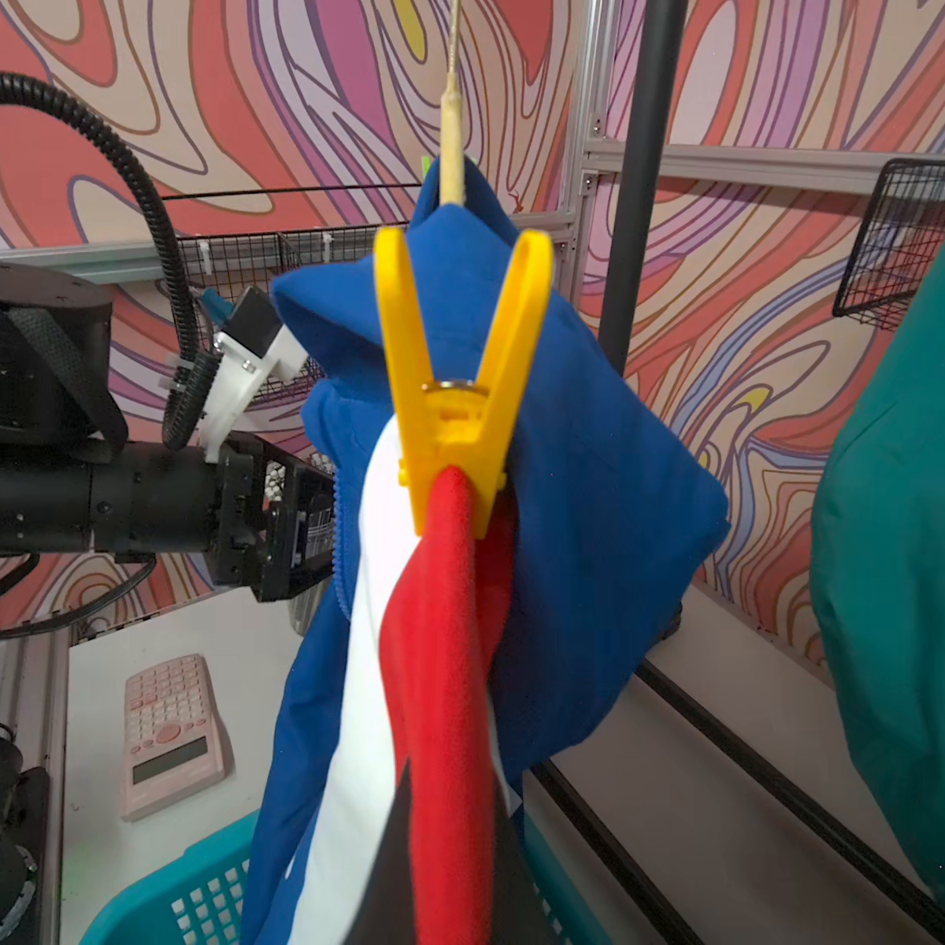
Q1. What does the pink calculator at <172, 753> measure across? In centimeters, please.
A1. ~8.5 centimeters.

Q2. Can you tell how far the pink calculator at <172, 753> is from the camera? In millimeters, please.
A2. ~481 millimeters.

